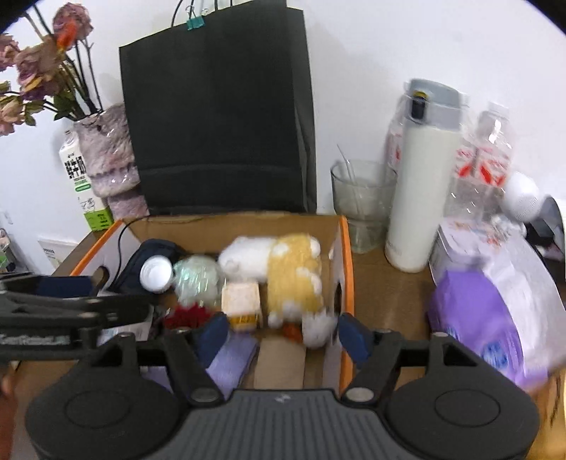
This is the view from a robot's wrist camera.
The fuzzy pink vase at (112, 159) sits 32 centimetres from the camera.
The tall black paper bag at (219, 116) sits 26 centimetres from the camera.
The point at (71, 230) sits 66 centimetres from the camera.
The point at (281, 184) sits 30 centimetres from the camera.
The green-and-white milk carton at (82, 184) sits 39 centimetres from the camera.
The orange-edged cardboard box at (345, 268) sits 24 centimetres from the camera.
